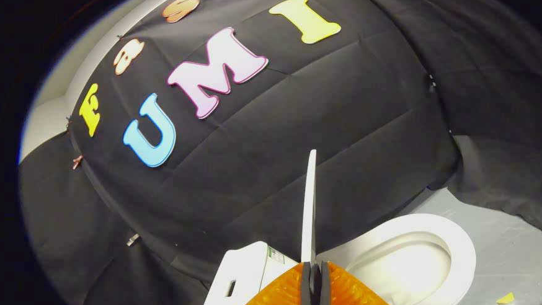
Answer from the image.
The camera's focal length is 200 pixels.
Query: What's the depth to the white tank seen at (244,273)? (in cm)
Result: 43.5cm
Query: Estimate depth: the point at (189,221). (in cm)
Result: 97.1cm
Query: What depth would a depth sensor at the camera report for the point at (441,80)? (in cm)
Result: 55.0cm
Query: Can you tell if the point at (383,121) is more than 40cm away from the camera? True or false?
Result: true
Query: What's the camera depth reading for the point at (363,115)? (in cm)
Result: 69.6cm
